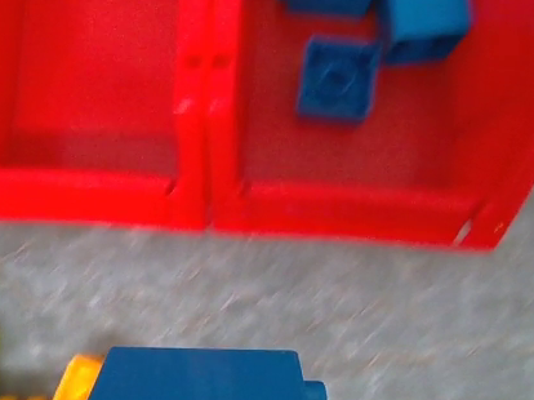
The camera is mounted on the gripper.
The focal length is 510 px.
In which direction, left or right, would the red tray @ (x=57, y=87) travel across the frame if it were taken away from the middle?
left
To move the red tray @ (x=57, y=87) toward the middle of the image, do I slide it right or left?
right
